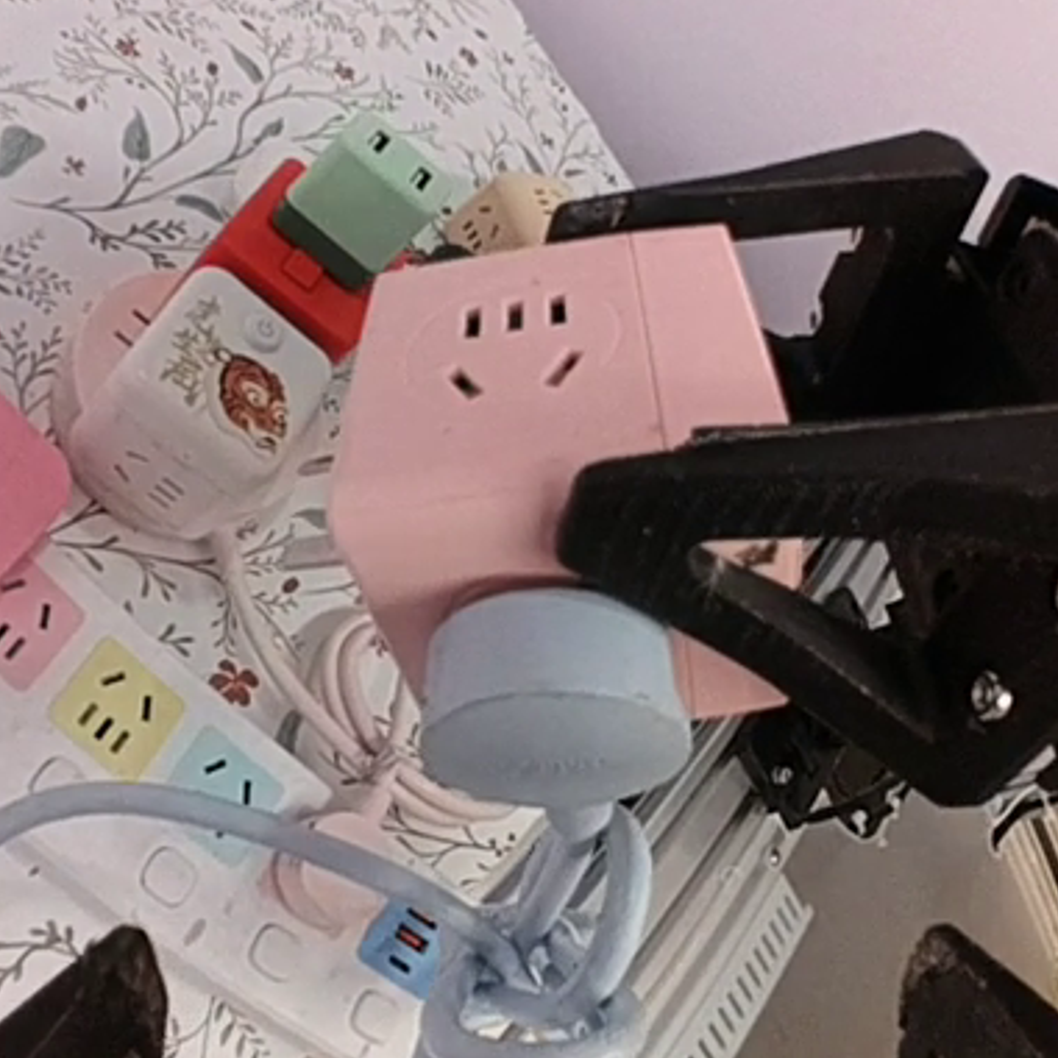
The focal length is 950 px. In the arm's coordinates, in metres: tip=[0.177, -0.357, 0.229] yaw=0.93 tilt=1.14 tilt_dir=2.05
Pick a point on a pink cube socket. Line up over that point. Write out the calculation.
Pink cube socket: pixel (485, 435)
Where the gripper would land: (20, 951)
Error right in the image ≈ -0.010 m (measured parallel to the ground, though from here the point appears right of the landing spot)
Error up in the image ≈ 0.066 m
Image right, in the arm's axes = (cos(yaw), sin(yaw)) = (cos(0.93), sin(0.93)) = (0.598, 0.802)
Image up, in the arm's axes = (-sin(yaw), cos(yaw)) = (-0.802, 0.598)
Move = error right × image right + error up × image up = -0.010 × (0.598, 0.802) + 0.066 × (-0.802, 0.598) = (-0.059, 0.031) m
Goal = tip + move = (0.177, -0.357) + (-0.059, 0.031) = (0.118, -0.326) m
Length of the move = √((-0.059)² + 0.031²) = 0.067 m
Already lined up (within 0.02 m)? 0.067 ≥ 0.02, so no
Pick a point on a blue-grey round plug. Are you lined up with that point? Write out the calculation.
Blue-grey round plug: pixel (541, 700)
Where the gripper would land: (20, 951)
Error right in the image ≈ 0.000 m
Error up in the image ≈ 0.034 m
Image right, in the arm's axes = (cos(yaw), sin(yaw)) = (cos(0.93), sin(0.93)) = (0.598, 0.802)
Image up, in the arm's axes = (-sin(yaw), cos(yaw)) = (-0.802, 0.598)
Move = error right × image right + error up × image up = 0.000 × (0.598, 0.802) + 0.034 × (-0.802, 0.598) = (-0.027, 0.020) m
Goal = tip + move = (0.177, -0.357) + (-0.027, 0.020) = (0.150, -0.337) m
Length of the move = √((-0.027)² + 0.020²) = 0.034 m
Lined up (within 0.02 m)? 0.034 ≥ 0.02, so no
